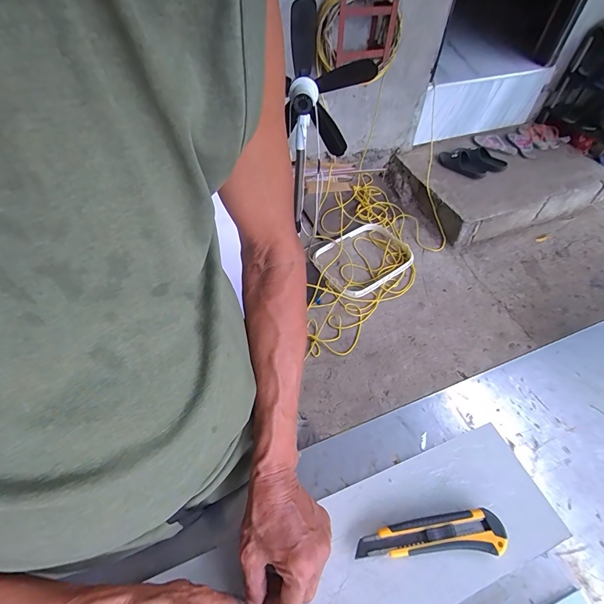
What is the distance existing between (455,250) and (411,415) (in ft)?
4.804

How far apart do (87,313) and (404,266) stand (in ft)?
5.118

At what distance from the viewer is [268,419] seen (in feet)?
1.144

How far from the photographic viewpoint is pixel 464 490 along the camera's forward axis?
1.348 feet

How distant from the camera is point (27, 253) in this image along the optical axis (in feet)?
0.514

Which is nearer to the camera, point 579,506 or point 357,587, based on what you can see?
point 357,587

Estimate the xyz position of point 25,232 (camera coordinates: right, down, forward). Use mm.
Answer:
(-123, -31, 151)

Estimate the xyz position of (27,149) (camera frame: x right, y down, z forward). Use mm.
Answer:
(-110, -61, 137)

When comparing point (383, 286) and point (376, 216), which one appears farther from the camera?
point (376, 216)

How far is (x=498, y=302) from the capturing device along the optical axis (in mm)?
1563

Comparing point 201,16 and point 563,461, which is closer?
point 201,16

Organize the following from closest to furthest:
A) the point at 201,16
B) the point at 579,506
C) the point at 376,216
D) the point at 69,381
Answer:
the point at 201,16, the point at 69,381, the point at 579,506, the point at 376,216

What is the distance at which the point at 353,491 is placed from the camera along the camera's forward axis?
0.408 metres

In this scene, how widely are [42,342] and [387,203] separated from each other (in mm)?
1860

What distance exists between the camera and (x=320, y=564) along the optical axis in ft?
1.032

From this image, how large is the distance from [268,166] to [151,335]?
0.158 m

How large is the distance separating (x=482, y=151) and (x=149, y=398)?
2257mm

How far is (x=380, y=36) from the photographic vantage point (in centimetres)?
137.4

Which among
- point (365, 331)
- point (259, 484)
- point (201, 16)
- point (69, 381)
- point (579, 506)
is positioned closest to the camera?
point (201, 16)

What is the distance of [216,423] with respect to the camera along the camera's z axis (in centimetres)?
27.5

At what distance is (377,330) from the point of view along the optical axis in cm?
146.3

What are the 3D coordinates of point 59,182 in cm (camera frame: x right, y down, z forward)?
(-10.8, -5.3, 15.1)

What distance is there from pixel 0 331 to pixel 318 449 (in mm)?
361
